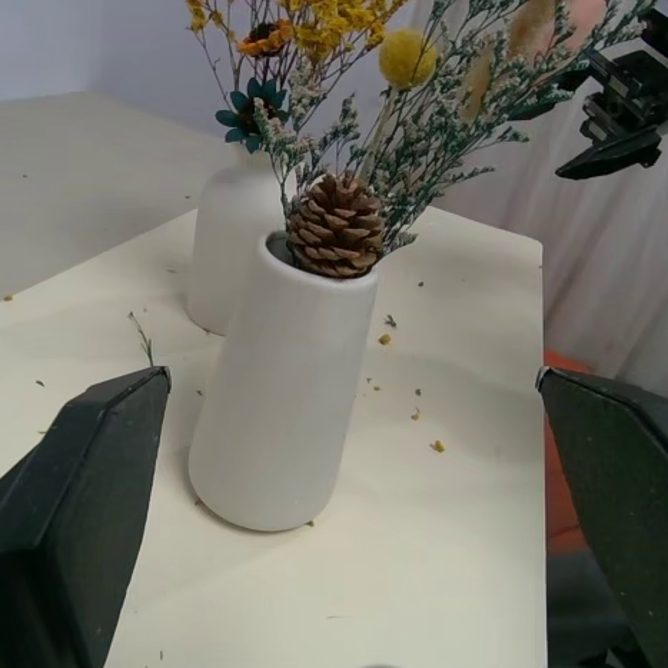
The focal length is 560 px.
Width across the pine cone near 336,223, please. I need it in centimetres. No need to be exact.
approximately 4 centimetres
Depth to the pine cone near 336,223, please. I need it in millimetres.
approximately 214 millimetres
